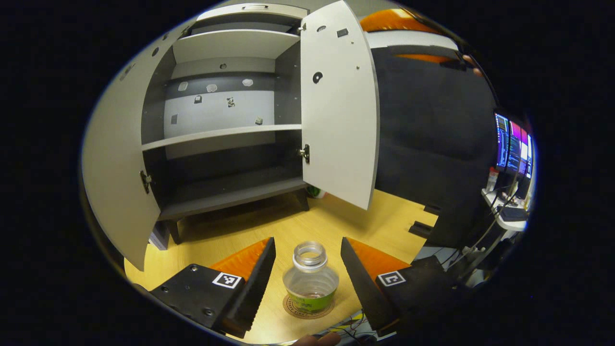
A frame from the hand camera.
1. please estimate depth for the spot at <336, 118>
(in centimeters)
30.7
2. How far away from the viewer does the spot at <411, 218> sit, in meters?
0.411
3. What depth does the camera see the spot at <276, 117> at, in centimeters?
61.7
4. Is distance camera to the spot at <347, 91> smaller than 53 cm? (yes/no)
Yes
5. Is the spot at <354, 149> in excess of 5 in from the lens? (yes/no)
Yes
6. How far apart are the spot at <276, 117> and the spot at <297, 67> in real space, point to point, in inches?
10.6
